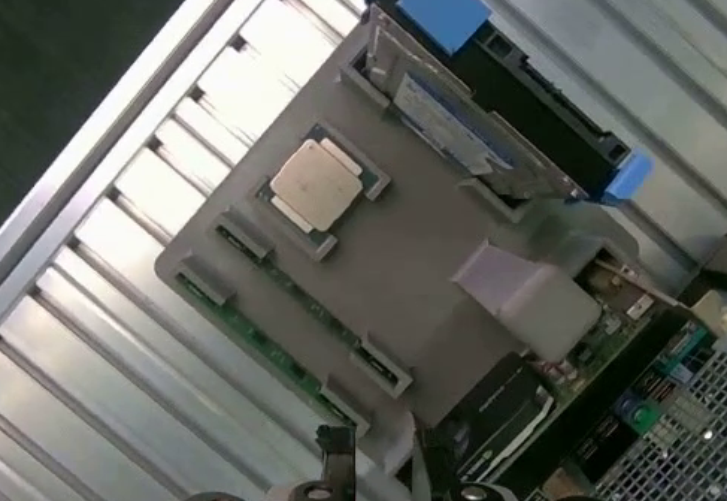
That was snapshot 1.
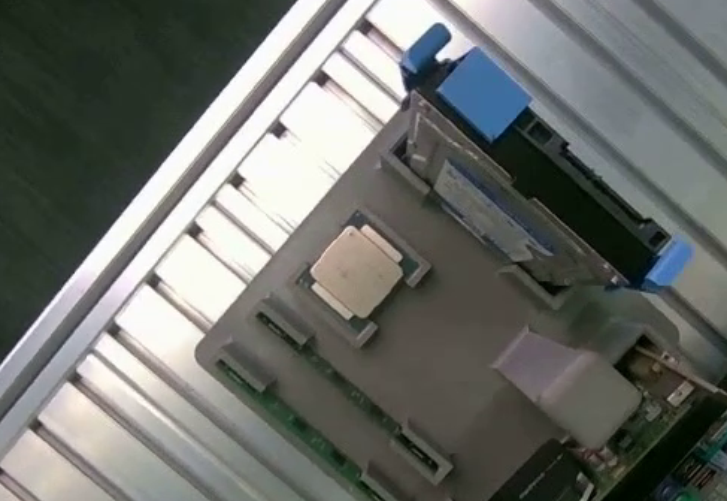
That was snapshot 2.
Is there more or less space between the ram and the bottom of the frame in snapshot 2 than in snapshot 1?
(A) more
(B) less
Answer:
(B) less
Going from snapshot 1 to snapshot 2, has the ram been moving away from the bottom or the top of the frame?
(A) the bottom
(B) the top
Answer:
(B) the top
